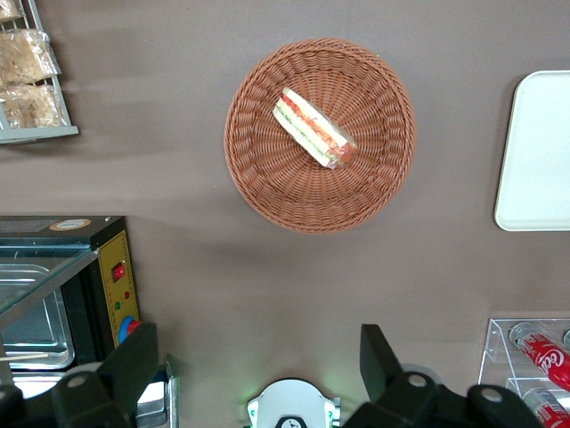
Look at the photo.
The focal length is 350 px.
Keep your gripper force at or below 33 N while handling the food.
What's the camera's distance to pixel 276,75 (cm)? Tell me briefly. The range from the camera to pixel 276,75 is 52.6 cm.
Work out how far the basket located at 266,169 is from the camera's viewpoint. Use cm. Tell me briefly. The distance from the camera to the basket located at 266,169 is 58.9 cm.
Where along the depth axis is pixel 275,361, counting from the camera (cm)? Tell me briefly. The camera is separated from pixel 275,361 by 71.6 cm.
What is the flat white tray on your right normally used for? It is normally used for holding or carrying things such as food.
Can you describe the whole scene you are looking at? A wrapped sandwich sits in a woven basket on a grey-brown surface, with a white tray to the right. A black and yellow appliance with a glass door is at the lower left, below a rack of packaged food. Red cans lie in a clear container at the lower right, and black gripper parts and a white device show along the bottom edge.
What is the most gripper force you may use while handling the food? The most gripper force I may use is 33 N.
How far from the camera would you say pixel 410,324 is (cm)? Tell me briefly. The estimated depth of pixel 410,324 from the camera is 68.5 cm.
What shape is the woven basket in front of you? The woven basket is round.
